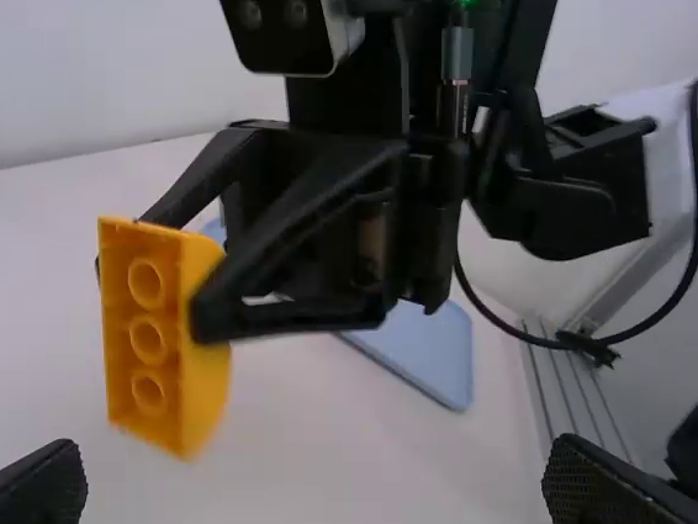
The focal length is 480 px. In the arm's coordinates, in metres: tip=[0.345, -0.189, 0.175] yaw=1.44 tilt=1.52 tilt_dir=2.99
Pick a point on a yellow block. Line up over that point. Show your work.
Yellow block: pixel (153, 340)
Where the gripper would land: below the picture
Offset right in the picture ≈ -0.039 m
Offset up in the picture ≈ 0.037 m
Picture right, in the arm's axes = (cos(yaw), sin(yaw)) = (cos(1.44), sin(1.44)) = (0.130, 0.991)
Picture up, in the arm's axes = (-sin(yaw), cos(yaw)) = (-0.991, 0.130)
Move = offset right × picture right + offset up × picture up = -0.039 × (0.130, 0.991) + 0.037 × (-0.991, 0.130) = (-0.042, -0.034) m
Goal = tip + move = (0.345, -0.189) + (-0.042, -0.034) = (0.303, -0.223) m
Distance to move = √((-0.042)² + (-0.034)²) = 0.054 m
Lined up before the move (within 0.02 m)? 0.054 ≥ 0.02, so no
